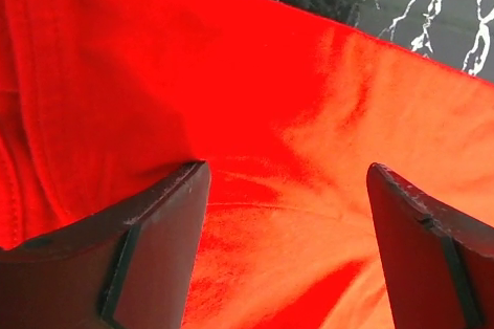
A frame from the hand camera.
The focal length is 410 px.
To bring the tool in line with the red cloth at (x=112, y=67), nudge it left.
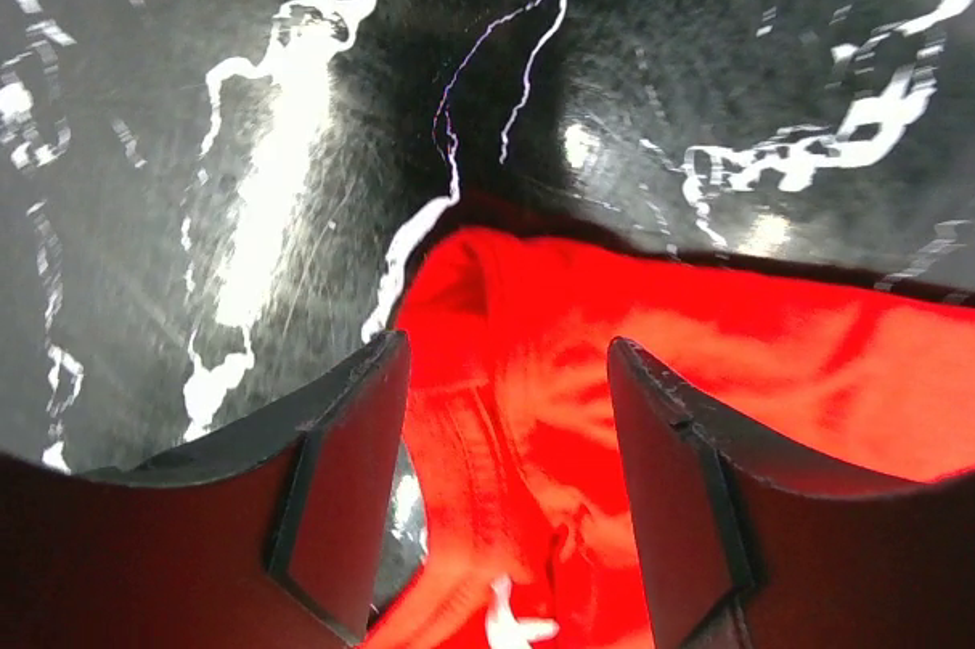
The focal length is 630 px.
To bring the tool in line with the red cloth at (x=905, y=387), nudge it right.
